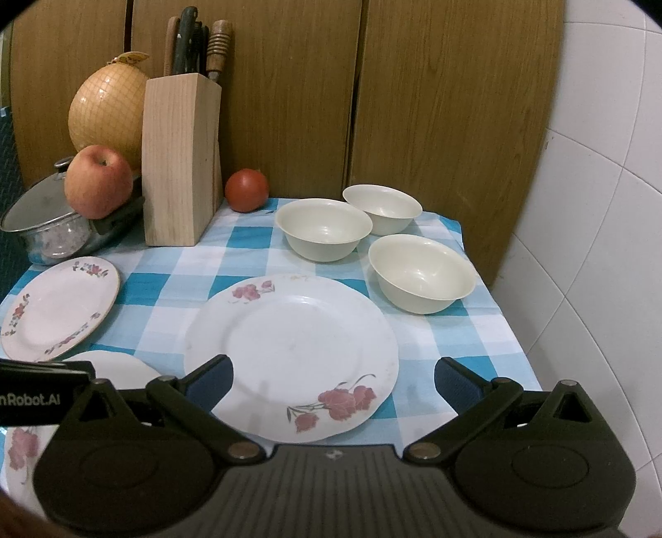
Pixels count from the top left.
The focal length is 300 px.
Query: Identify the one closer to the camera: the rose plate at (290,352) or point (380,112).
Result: the rose plate at (290,352)
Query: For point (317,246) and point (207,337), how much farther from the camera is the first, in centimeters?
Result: 8.3 cm
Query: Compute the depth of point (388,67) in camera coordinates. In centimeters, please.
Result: 37.0 cm
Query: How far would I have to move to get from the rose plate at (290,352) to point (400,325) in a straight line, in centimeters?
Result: 11.2 cm
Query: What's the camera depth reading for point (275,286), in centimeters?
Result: 29.9 cm
